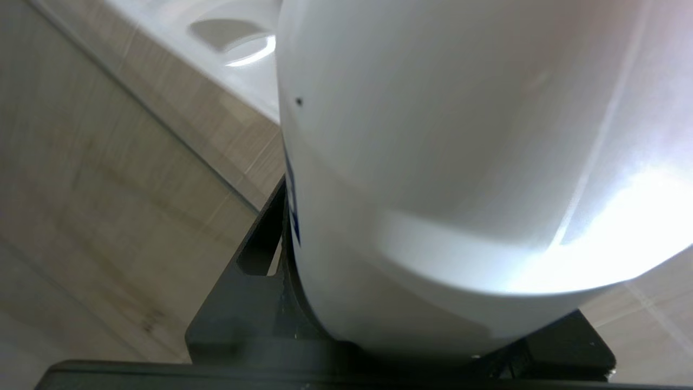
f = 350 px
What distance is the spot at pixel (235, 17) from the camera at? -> Around 23.5 cm.
